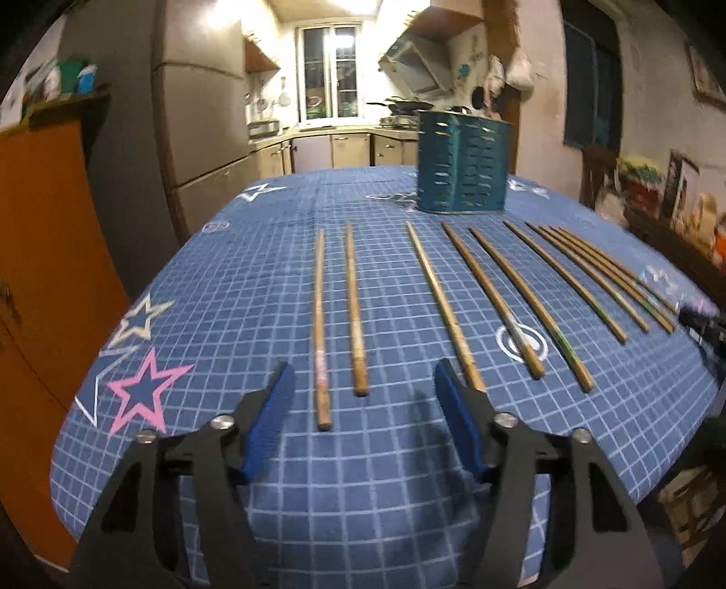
Which has the larger depth value, pixel [465, 214] or pixel [201, 405]? Reply in plain English.
Answer: Looking at pixel [465, 214] and pixel [201, 405], the one further back is pixel [465, 214].
Which object, the blue star tablecloth near [254, 290] or the fridge near [200, 113], has more distance to the camera? Reply in plain English.
Answer: Checking the blue star tablecloth near [254, 290] against the fridge near [200, 113], the farther from the camera turns out to be the fridge.
The fridge near [200, 113] and the teal slotted utensil holder near [462, 162]: distance? Reply in plain English.
Answer: The fridge near [200, 113] and the teal slotted utensil holder near [462, 162] sit about 73.3 centimeters from each other.
Pixel [393, 350] or the teal slotted utensil holder near [462, 162]: which one is farther away from the camera? Reply in plain English.
Answer: Given pixel [393, 350] and the teal slotted utensil holder near [462, 162], the farther one from the lens is the teal slotted utensil holder near [462, 162].
What's the range from the camera to pixel [539, 353]? Reply in plain English.
Answer: The depth at pixel [539, 353] is 14.9 centimeters.
Could you tell me how far apart pixel [561, 132] and the blue star tablecloth near [254, 290] really are? Reply in plain English.
Answer: Pixel [561, 132] and the blue star tablecloth near [254, 290] sit about 181.1 centimeters from each other.
